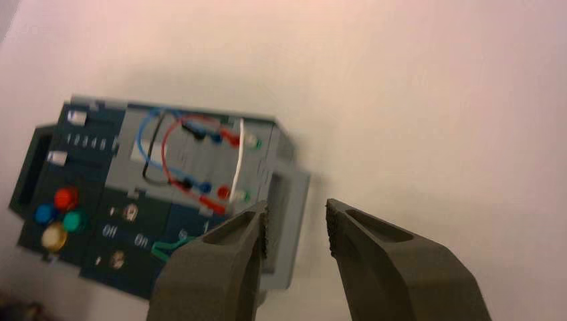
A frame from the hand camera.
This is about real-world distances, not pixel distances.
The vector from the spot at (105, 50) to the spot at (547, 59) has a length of 663 mm.
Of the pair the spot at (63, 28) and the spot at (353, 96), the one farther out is the spot at (63, 28).
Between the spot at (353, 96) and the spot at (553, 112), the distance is 217 mm.
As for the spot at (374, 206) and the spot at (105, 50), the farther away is the spot at (105, 50).
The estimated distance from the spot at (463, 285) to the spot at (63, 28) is 742 mm.
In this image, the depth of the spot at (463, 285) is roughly 70 mm.
